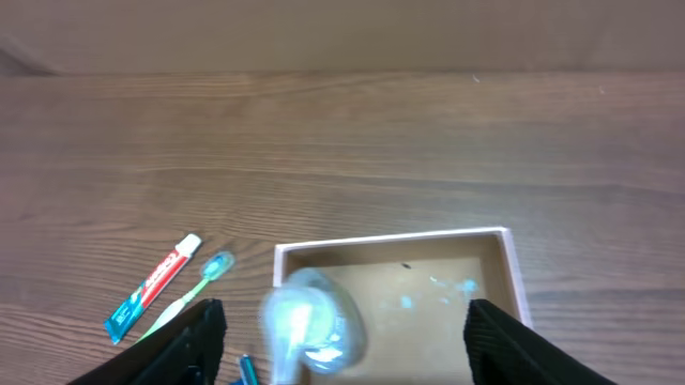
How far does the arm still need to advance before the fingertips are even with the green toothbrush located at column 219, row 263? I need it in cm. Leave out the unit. 25
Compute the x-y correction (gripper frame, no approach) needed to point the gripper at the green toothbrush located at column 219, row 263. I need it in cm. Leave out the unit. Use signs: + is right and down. -14, 17
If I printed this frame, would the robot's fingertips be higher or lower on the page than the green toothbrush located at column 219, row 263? lower
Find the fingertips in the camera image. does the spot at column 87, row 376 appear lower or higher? lower
